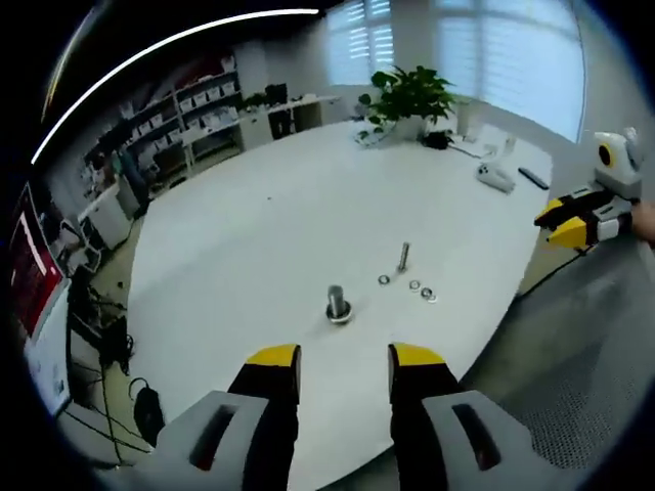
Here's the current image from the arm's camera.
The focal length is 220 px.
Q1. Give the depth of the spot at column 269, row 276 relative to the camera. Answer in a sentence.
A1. The camera is separated from the spot at column 269, row 276 by 36.9 cm.

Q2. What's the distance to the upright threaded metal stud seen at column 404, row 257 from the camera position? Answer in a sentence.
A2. Judging by eye, the upright threaded metal stud seen at column 404, row 257 is 32.7 cm from the camera.

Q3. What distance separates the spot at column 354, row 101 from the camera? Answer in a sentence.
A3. The estimated depth of the spot at column 354, row 101 from the camera is 292.1 cm.

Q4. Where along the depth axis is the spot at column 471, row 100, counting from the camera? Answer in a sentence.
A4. From where the picture was taken, the spot at column 471, row 100 is about 163.3 cm away.

